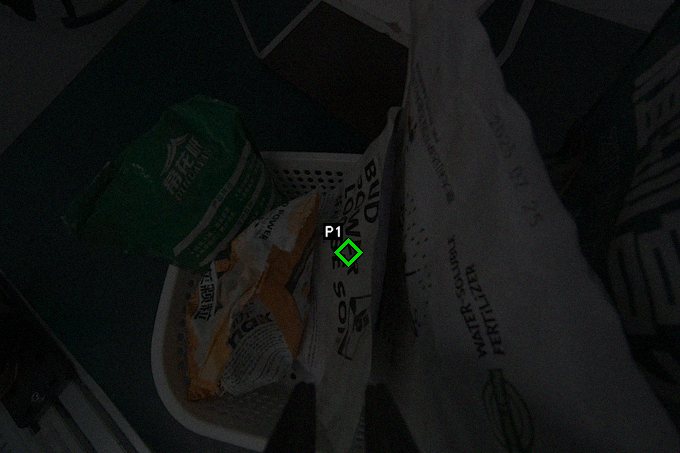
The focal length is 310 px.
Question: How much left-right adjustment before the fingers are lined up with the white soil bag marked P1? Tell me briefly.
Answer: 0.9 cm right, roughly.

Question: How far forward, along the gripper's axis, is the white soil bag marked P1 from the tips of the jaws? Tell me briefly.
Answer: 10.2 cm from the fingertips.

